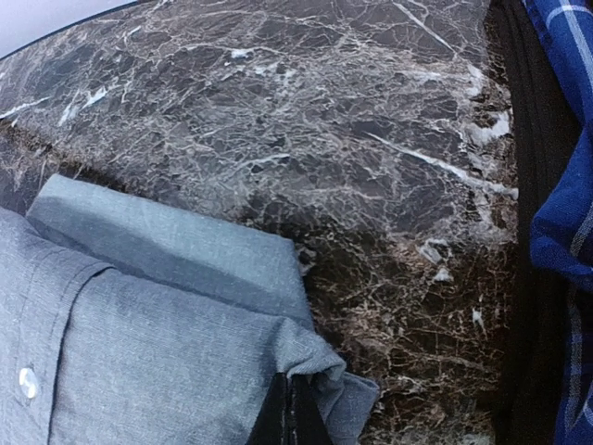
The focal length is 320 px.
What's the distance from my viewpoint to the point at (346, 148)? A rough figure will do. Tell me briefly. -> 5 inches, roughly.
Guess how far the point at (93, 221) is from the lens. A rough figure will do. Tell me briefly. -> Looks like 5 inches.
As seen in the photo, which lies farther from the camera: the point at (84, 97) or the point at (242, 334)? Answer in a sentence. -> That's the point at (84, 97).
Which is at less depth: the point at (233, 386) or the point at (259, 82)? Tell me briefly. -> The point at (233, 386).
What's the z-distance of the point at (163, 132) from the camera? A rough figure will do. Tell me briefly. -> Estimated at 6 inches.
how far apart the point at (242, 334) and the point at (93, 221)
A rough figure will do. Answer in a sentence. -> I'd say 4 inches.
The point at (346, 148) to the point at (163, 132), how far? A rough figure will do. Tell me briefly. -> ~3 inches
